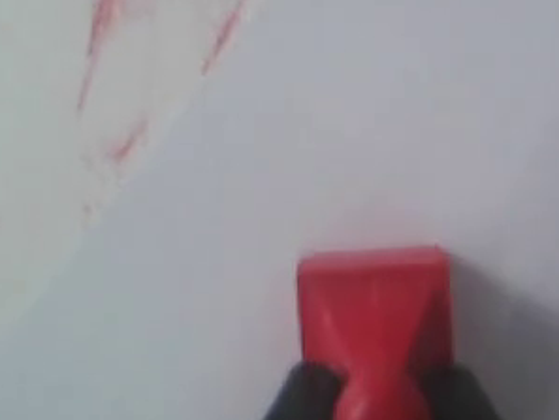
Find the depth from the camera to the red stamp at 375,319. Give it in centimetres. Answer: Around 10.8cm
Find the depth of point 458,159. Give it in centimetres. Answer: Around 12.3cm
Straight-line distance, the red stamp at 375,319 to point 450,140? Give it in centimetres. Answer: Around 3.0cm
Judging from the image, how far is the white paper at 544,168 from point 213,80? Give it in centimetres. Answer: Around 4.6cm
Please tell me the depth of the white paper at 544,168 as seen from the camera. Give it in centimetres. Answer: Around 12.3cm
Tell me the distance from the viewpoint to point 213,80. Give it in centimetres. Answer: Around 12.5cm
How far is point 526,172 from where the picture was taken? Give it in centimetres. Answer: Around 12.3cm
